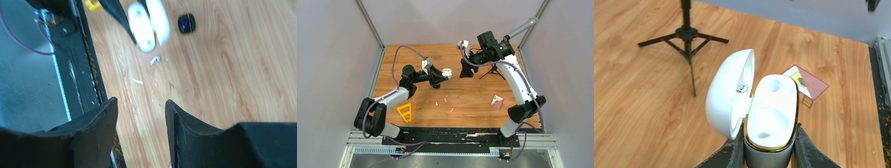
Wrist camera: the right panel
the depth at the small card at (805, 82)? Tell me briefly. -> I'd say 0.526 metres.
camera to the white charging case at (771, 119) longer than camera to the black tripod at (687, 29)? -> No.
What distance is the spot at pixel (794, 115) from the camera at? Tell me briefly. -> 0.118 metres.
